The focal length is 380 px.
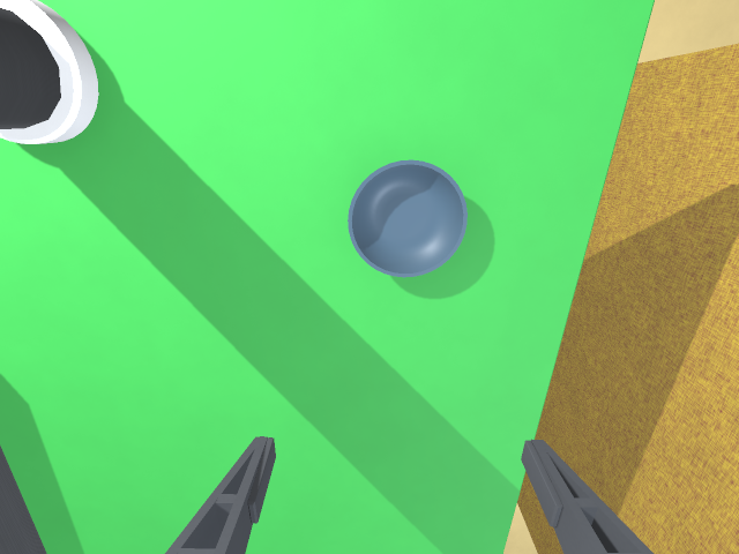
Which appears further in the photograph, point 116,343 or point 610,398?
point 610,398

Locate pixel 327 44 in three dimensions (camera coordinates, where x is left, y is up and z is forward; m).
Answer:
(0.028, 0.155, 0.255)

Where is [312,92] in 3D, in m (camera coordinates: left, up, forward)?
(0.040, 0.128, 0.266)

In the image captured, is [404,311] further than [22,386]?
No

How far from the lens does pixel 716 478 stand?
0.570 m

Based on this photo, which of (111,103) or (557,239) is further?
(557,239)

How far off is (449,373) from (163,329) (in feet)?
0.856

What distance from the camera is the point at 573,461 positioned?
36.92 inches

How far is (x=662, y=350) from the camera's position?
2.226 feet

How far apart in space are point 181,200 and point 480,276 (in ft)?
0.807

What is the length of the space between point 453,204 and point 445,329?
0.115m

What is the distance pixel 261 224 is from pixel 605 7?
0.917 ft

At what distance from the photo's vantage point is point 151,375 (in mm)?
354

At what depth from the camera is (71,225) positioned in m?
0.299

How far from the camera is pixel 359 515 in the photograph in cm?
43.1

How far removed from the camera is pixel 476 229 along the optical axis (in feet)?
1.003

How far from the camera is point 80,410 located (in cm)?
36.7
